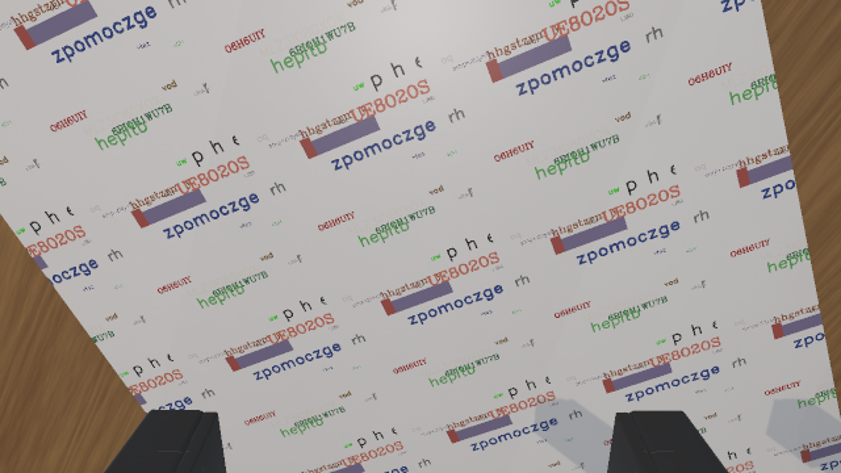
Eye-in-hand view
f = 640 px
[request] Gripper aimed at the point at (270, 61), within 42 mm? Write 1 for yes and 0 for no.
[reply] 0
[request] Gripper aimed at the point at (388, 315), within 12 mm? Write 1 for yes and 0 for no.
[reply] 0
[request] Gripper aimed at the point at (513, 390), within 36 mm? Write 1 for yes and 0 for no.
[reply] 0
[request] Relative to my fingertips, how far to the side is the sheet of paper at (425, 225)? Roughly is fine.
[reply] right 2 mm
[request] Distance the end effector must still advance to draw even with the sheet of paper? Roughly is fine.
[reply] 89 mm
